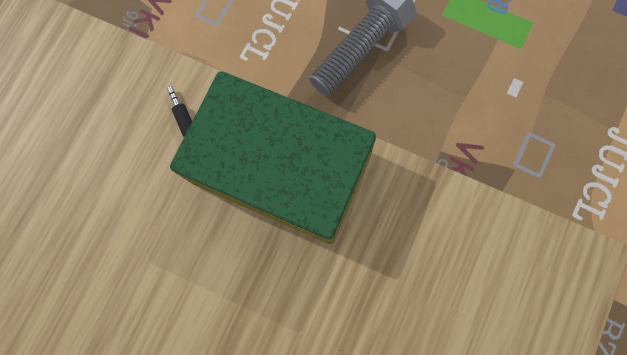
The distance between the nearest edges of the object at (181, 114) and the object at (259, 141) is 0.5 centimeters.
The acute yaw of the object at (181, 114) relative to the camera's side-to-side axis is 65 deg.
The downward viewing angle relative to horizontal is 78 deg.
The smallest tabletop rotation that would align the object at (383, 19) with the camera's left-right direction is 49 deg.
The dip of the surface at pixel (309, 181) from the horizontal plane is 0 deg.
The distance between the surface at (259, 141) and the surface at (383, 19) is 10.2 centimeters.
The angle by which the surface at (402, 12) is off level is 60 deg.
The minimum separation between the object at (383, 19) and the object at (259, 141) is 1.8 centimeters.
